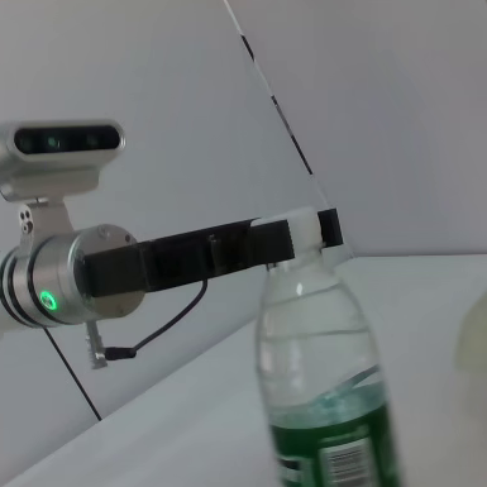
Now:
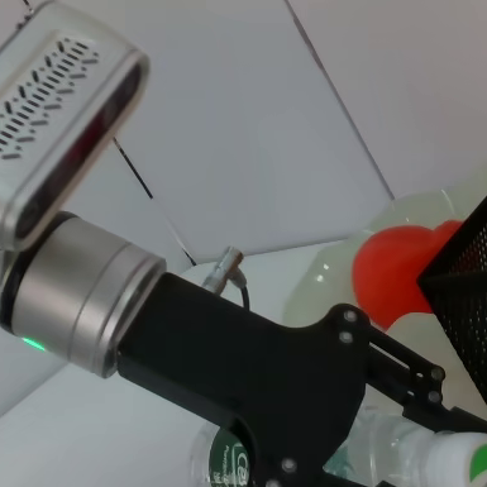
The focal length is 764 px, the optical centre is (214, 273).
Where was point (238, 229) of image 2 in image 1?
[408, 230]
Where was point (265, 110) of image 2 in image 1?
[455, 116]
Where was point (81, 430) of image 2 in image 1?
[237, 413]
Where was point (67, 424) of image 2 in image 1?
[223, 404]
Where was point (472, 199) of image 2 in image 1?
out of view
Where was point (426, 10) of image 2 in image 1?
out of view
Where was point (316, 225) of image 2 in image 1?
out of view
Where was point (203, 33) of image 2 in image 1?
[399, 34]
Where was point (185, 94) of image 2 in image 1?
[371, 92]
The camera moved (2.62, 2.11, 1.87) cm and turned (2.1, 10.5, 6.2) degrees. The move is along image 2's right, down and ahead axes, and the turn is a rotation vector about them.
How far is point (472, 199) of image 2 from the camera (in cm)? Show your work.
In image 1: out of view, so can't triangulate
Depth by eye ≈ 57.2 cm
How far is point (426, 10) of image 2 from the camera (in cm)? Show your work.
In image 1: out of view, so can't triangulate
Depth by eye ≈ 55.5 cm
